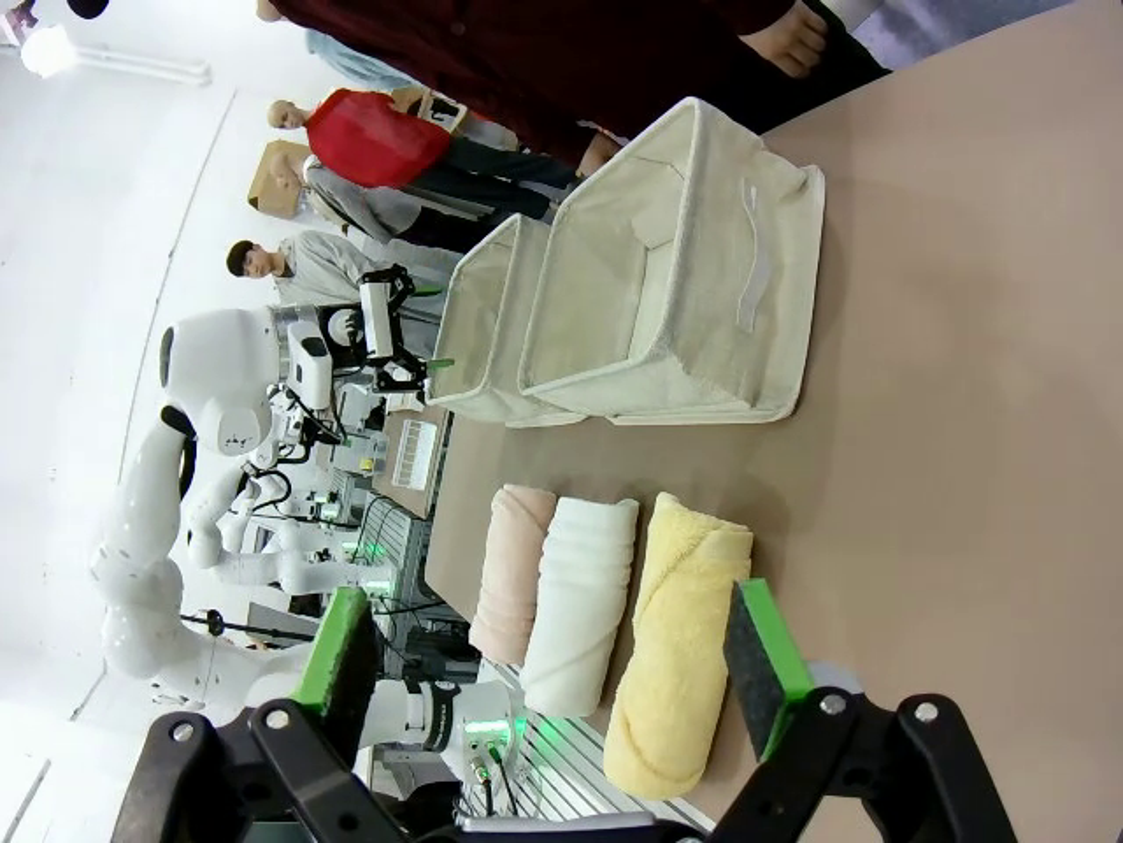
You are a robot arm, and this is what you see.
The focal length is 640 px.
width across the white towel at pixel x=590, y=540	8 cm.
